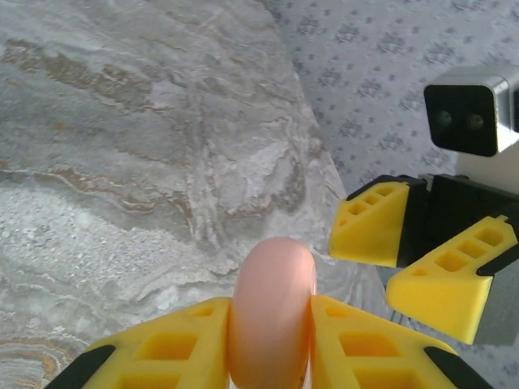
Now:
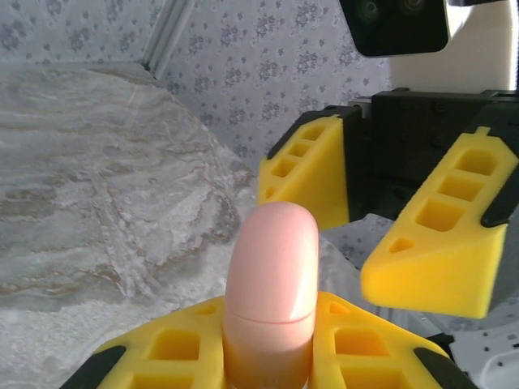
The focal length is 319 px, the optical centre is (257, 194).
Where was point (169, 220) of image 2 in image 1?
[248, 166]
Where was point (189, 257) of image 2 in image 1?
[256, 215]
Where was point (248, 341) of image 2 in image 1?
moved
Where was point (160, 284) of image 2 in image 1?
[226, 235]
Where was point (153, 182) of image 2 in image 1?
[242, 117]
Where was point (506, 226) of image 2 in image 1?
moved
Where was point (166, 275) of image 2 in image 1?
[233, 227]
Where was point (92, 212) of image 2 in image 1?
[181, 126]
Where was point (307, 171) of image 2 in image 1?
moved
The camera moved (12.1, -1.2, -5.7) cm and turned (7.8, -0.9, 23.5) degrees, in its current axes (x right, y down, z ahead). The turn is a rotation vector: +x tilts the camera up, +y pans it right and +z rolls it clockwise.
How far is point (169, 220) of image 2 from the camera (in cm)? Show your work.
Match in image 1: (248, 166)
Lens distortion: small
Without the rotation = (248, 166) rotated by (-7.8, 0.9, -23.5) degrees = (251, 213)
Parallax in x = 251 - 169 = 82 px
Pixels from centre = 251 - 257 = -6 px
Depth = (focal length * move right - pixels from centre * move ahead) / parallax = (319 * 12.1 - (-6) * (-5.7)) / 82 = (3859.9 - 34.2) / 82 = 3825.7 / 82 = 46.7 cm
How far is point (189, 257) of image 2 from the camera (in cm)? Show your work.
Match in image 1: (256, 215)
Lens distortion: small
Without the rotation = (256, 215) rotated by (-7.8, 0.9, -23.5) degrees = (278, 256)
Parallax in x = 278 - 189 = 89 px
Pixels from centre = 278 - 257 = 21 px
Depth = (focal length * move right - pixels from centre * move ahead) / parallax = (319 * 12.1 - 21 * (-5.7)) / 89 = (3859.9 - (-119.7)) / 89 = 3979.6 / 89 = 44.7 cm
